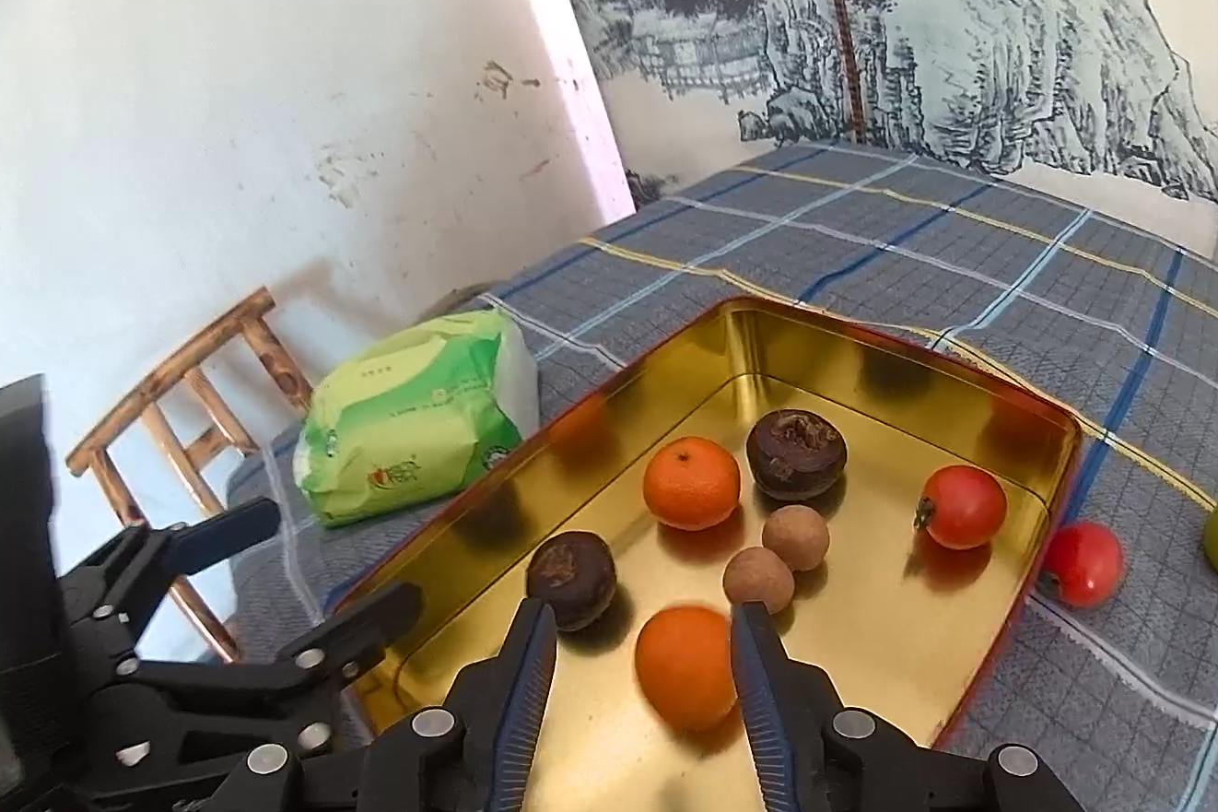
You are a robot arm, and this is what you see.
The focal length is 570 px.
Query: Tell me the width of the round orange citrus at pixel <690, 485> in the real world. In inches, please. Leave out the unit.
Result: 1.5
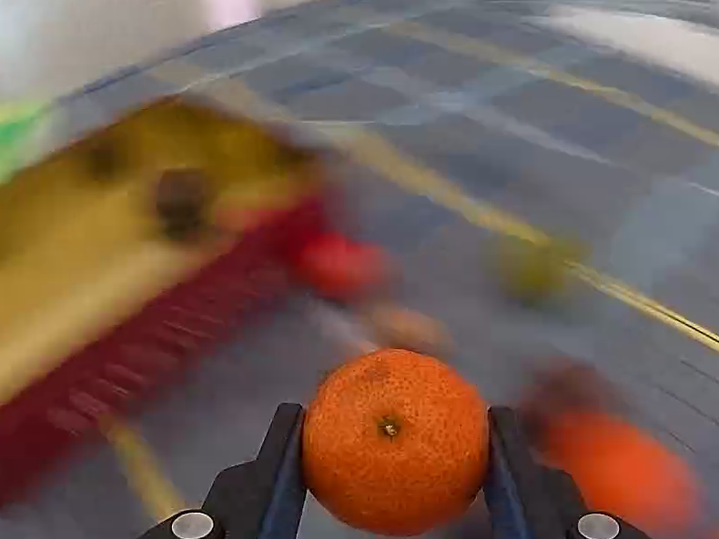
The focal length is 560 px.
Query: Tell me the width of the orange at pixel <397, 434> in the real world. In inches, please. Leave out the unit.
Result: 1.4
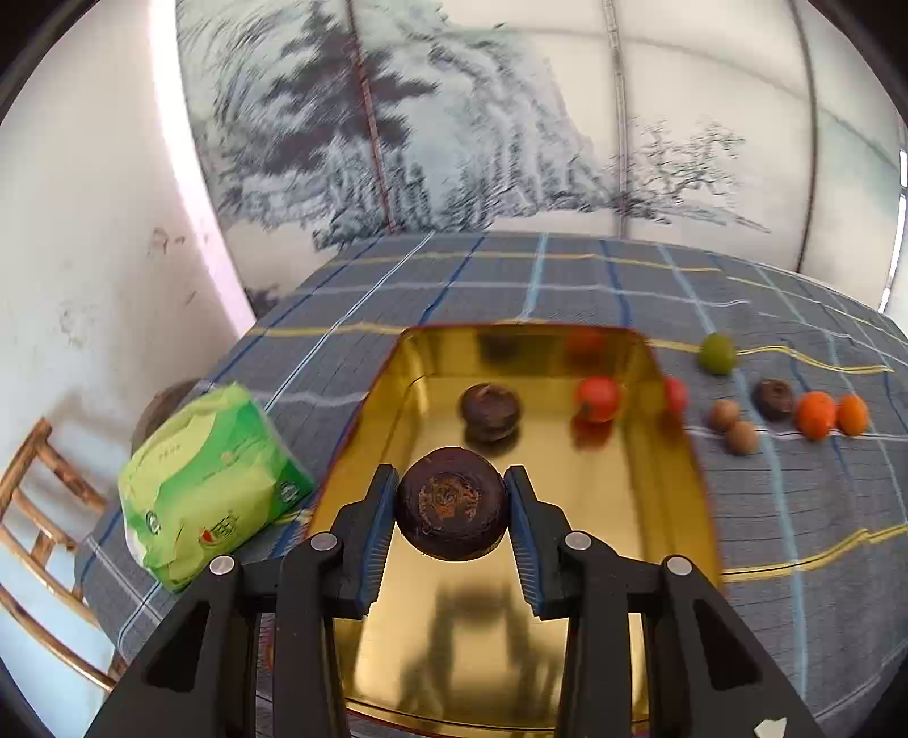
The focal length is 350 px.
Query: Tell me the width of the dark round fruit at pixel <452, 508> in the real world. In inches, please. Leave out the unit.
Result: 1.4
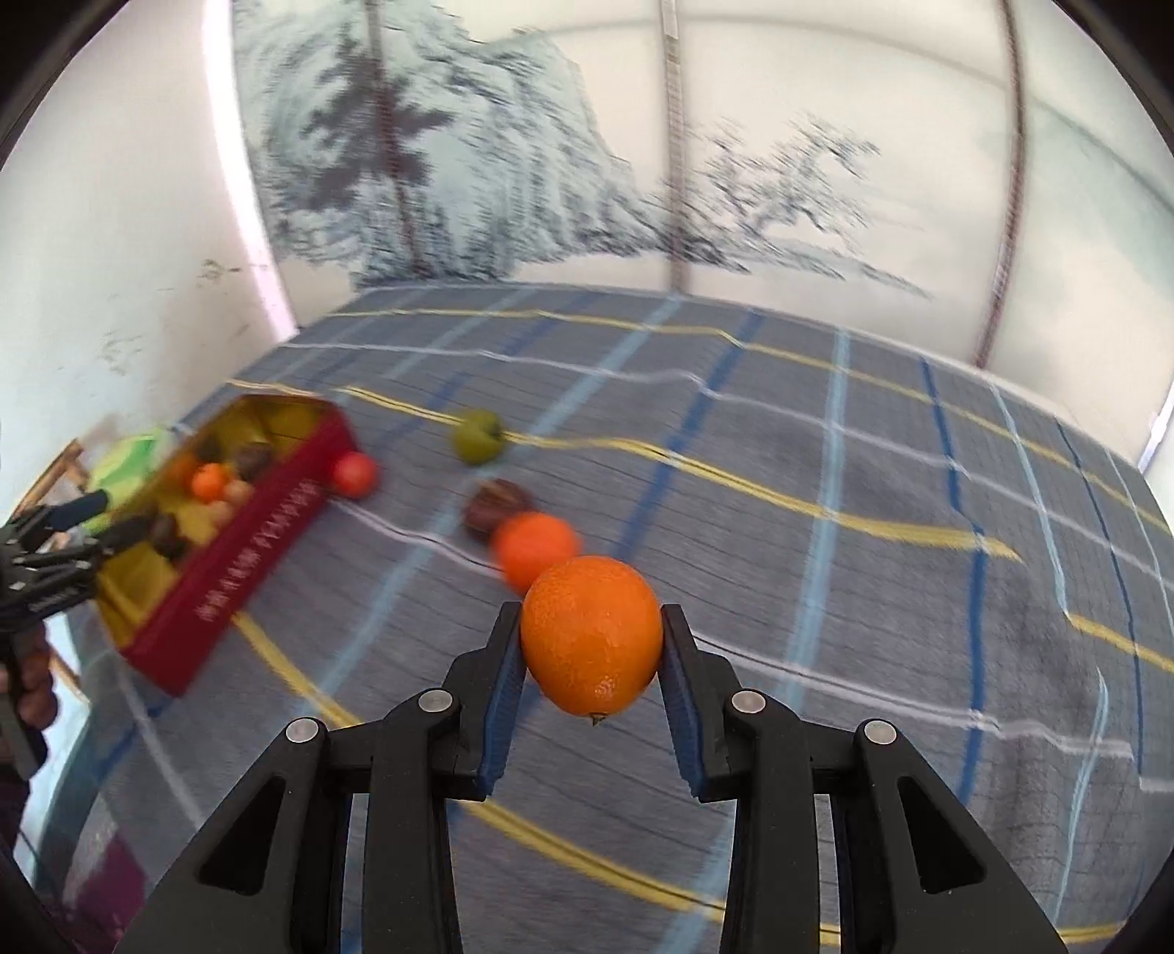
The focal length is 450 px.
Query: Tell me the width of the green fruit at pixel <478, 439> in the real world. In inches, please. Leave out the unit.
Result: 1.4
